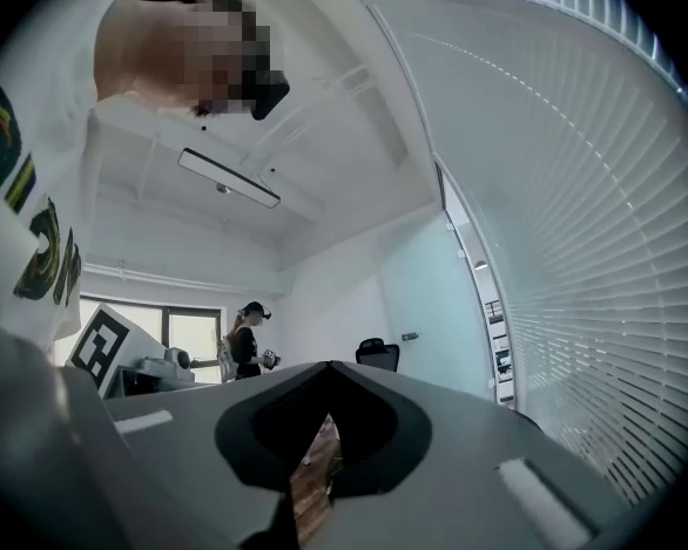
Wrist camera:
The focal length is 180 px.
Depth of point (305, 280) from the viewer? approximately 3.15 m
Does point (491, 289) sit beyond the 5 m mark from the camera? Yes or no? no
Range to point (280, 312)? approximately 3.37 m
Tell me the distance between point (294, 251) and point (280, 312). approximately 1.28 m
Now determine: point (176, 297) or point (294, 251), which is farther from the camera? point (294, 251)
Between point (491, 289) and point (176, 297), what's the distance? approximately 5.00 m
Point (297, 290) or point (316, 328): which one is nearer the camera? point (316, 328)
